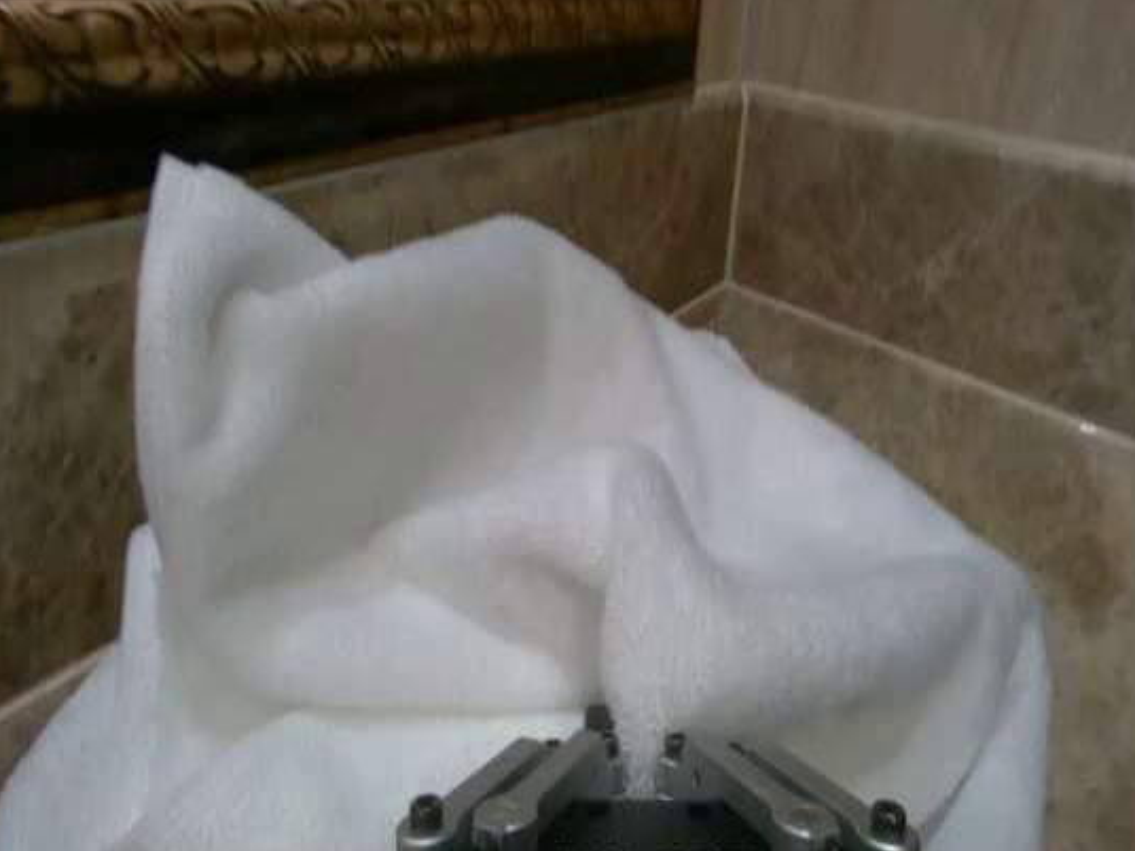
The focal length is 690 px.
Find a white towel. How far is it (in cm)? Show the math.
Position in the image: (346, 572)
Edge pixels: (129, 579), (1036, 613)
Span in pixels = √((1036 − 129)² + (613 − 579)²) = 908 px
True span ≈ 27.4 cm
Depth = focal length × true span ÷ span in pixels = 690 × 27.4 ÷ 908 = 20.8 cm
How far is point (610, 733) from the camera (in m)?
0.174
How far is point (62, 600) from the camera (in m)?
0.237
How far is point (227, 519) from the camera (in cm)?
18.5
